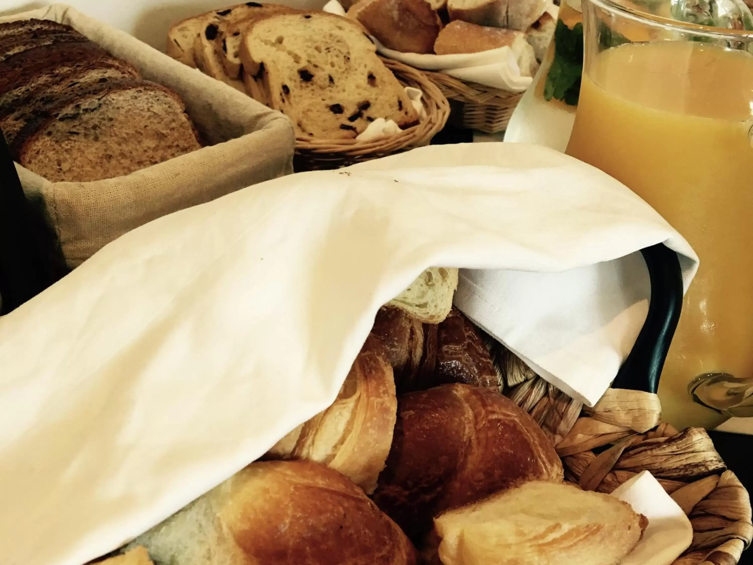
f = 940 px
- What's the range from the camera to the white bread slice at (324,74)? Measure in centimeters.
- 71.6 centimeters
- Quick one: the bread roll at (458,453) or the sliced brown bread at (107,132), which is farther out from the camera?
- the sliced brown bread
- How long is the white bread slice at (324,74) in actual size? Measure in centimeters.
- 14.4 centimeters
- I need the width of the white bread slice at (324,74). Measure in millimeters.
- 94 millimeters
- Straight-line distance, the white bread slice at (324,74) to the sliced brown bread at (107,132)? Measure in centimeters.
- 20.4 centimeters
